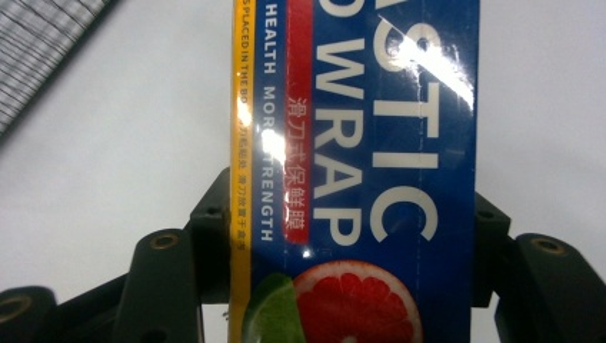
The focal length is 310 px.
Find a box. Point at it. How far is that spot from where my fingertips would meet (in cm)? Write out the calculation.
Where the fingertips would meet: at (327, 189), depth ≈ 11.2 cm
Box: at (358, 143), depth ≈ 5.8 cm
Forward = object depth - fingertip depth = 5.8 - 11.2 = -5.4 cm
Right of the fingertips ≈ 0.1 cm
Down from the fingertips ≈ -1.2 cm
Distance = √(forward² + right² + down²) = √((-5.4)² + 0.1² + (-1.2)²) = 5.5 cm
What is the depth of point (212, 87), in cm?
24.2
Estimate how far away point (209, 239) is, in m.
0.066
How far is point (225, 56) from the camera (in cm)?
24.6
